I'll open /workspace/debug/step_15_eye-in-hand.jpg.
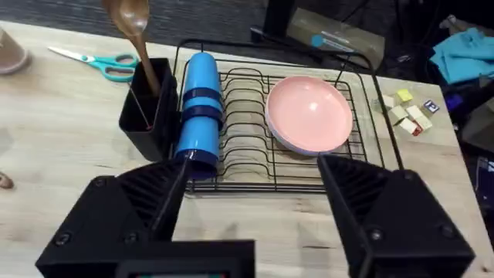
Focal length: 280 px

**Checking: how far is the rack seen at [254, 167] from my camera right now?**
553 mm

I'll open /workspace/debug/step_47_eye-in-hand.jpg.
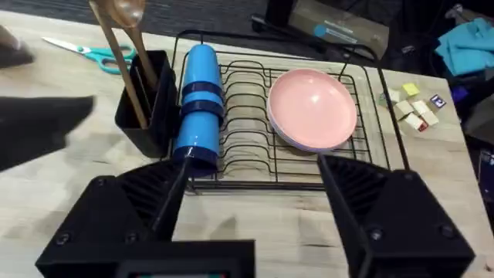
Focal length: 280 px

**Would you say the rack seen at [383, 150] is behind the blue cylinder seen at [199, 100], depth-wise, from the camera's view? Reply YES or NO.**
YES

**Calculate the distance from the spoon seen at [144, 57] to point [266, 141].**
268 mm

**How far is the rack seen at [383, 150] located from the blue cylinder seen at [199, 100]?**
390 mm

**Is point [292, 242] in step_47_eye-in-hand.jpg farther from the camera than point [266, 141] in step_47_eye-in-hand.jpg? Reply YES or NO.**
NO

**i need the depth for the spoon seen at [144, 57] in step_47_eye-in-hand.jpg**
458 mm

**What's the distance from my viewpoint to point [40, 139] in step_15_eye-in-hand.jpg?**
521 mm

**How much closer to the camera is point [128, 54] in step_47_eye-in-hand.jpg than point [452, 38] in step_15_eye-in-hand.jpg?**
1172 mm

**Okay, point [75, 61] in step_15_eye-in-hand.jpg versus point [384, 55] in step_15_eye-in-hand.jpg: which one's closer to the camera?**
point [75, 61] in step_15_eye-in-hand.jpg

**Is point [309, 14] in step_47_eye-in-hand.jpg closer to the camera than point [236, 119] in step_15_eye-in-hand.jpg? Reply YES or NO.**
NO

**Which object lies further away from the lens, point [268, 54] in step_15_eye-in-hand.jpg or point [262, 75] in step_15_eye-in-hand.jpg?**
point [268, 54] in step_15_eye-in-hand.jpg

